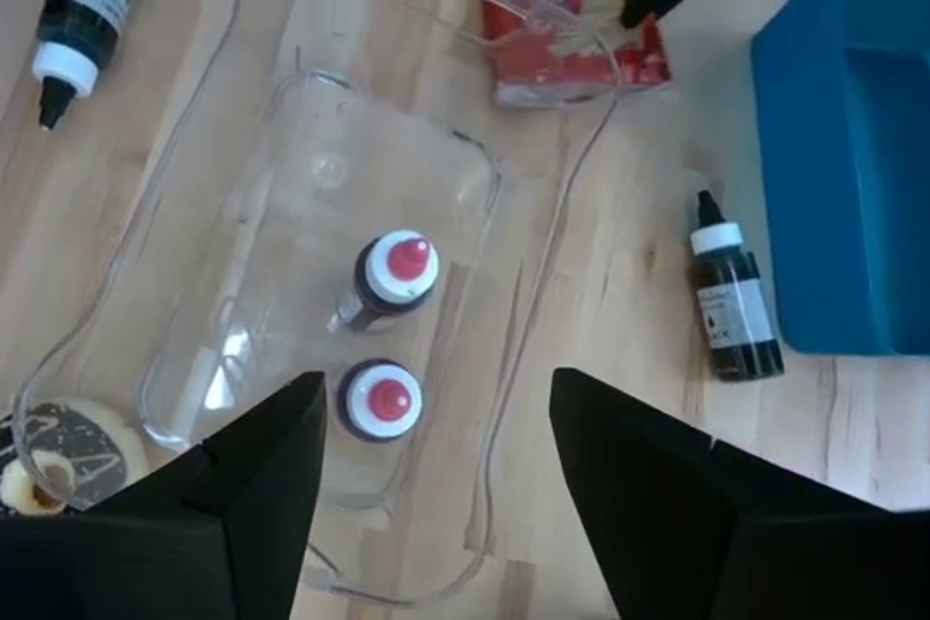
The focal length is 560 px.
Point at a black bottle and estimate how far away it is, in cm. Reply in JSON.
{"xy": [748, 360], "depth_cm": 32.5}
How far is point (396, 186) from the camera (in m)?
0.33
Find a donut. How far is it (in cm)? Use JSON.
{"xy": [85, 448], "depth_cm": 25.0}
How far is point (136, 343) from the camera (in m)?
0.29
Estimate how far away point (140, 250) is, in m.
0.29
